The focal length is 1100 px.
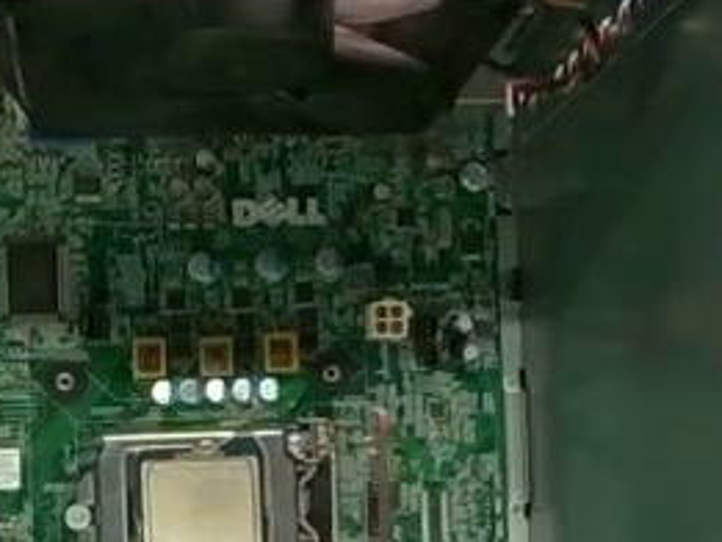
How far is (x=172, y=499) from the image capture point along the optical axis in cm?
29.6

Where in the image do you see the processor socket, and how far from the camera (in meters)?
[197, 507], 0.296 meters

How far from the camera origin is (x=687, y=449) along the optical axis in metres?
0.215

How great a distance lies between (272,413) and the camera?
30.7cm

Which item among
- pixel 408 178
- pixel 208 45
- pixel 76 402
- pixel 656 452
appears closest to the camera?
pixel 208 45

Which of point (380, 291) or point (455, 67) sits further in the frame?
point (380, 291)

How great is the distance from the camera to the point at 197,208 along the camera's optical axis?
0.313 meters

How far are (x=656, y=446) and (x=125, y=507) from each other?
14.5 cm

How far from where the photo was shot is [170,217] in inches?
12.30

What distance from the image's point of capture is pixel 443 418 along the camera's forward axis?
0.315 meters

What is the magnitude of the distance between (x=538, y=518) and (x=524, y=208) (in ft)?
0.296

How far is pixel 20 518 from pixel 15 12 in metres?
0.165

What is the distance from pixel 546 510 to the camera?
308 mm

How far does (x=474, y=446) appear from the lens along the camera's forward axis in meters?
0.316

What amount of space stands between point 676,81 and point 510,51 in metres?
0.075

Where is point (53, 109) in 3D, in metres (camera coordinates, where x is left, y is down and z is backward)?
(0.064, -0.034, -0.231)

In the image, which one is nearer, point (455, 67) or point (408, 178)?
point (455, 67)

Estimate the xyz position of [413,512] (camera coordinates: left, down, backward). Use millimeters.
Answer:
(-15, 70, -311)
